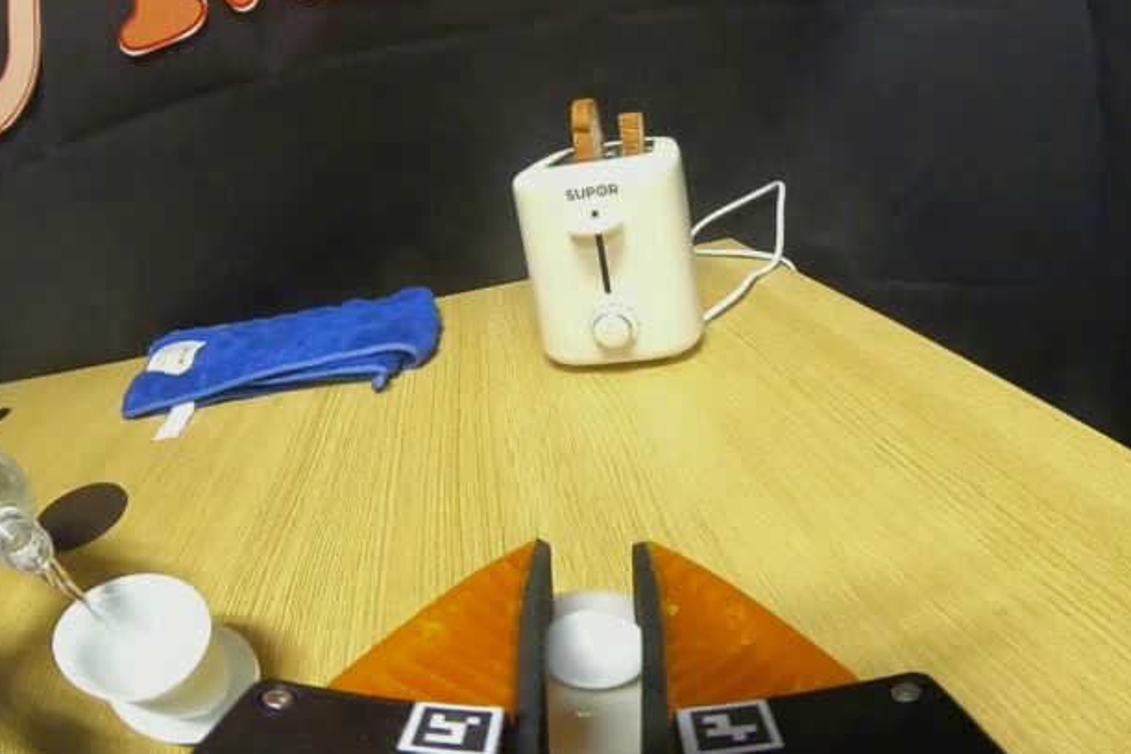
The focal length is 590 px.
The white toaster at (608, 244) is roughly 119 mm across.
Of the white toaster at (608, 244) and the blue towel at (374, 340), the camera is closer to the white toaster.
